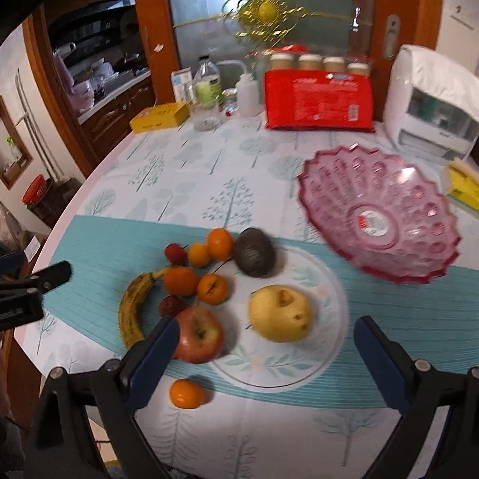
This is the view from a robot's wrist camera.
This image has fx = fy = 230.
estimated width of the yellow pear (cm) ... 6.9
shallower of the yellow box and the flat white plate ... flat white plate
farthest of the red bag and the spotted banana ... red bag
the red apple z distance from camera (cm) ... 21.8
real distance the spotted banana at (133, 306) to the dark avocado at (254, 252) (cm) ... 18.0
less depth (the yellow pear vs the dark avocado) ... yellow pear
grip width for the dark avocado (cm) ... 5.7
